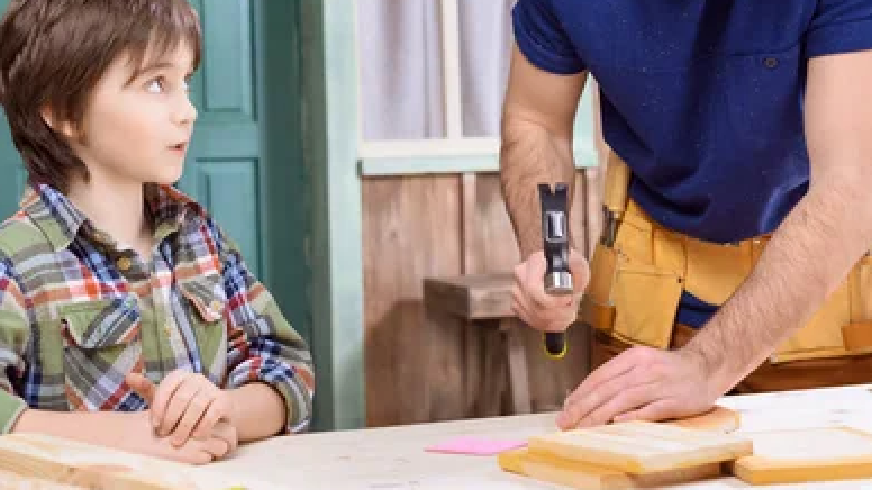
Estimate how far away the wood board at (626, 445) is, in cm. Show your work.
Opposite edges: (528, 447), (752, 447)
Real size: about 21.4 cm
Size in pixels = 752 - 528 = 224 px
Focal length: about 1620 px
Depth = focal length * real size / size in pixels = 1620 * 21.4 / 224 = 154.8 cm
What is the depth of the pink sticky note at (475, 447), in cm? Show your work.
Opposite edges: (425, 450), (524, 442)
Real size: about 10.7 cm
Size in pixels = sqrt((524 - 425)^2 + (450 - 442)^2) = 99 px
Depth = focal length * real size / size in pixels = 1620 * 10.7 / 99 = 175.1 cm
